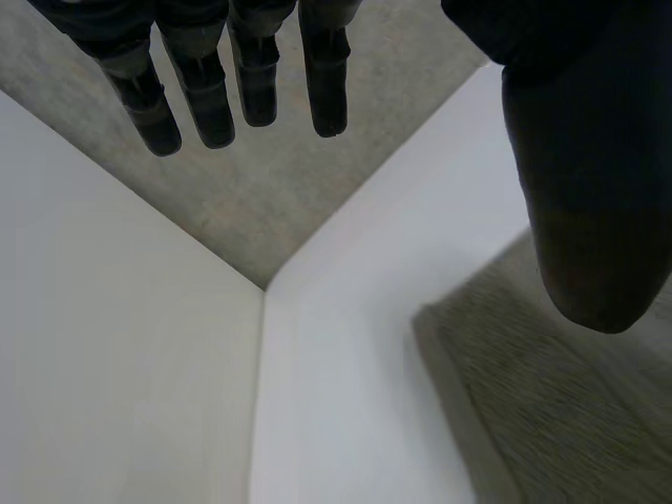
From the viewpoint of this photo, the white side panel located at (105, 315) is 37 cm away.
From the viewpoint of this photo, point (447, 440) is 22 cm away.
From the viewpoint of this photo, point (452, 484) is 21 cm away.
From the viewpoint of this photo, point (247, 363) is 47 cm away.
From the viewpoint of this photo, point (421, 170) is 49 cm away.
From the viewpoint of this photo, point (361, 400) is 30 cm away.
